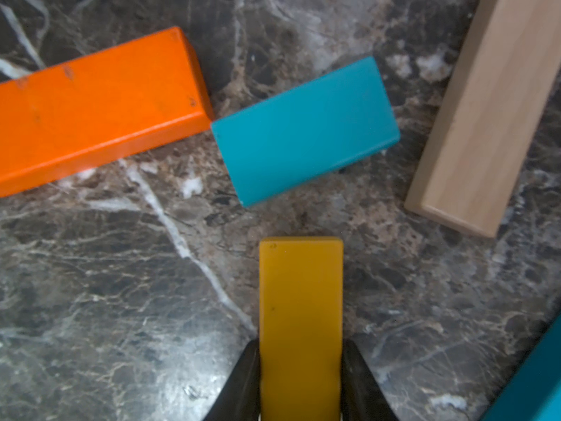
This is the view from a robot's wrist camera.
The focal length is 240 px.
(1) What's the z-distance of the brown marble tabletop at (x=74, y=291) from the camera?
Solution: 10.1 cm
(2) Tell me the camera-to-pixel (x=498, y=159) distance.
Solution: 7.9 cm
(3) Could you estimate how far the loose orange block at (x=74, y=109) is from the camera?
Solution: 8.7 cm
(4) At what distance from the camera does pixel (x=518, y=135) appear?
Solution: 7.8 cm
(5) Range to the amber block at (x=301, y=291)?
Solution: 8.2 cm
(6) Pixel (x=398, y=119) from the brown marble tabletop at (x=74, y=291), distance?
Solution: 14.7 cm
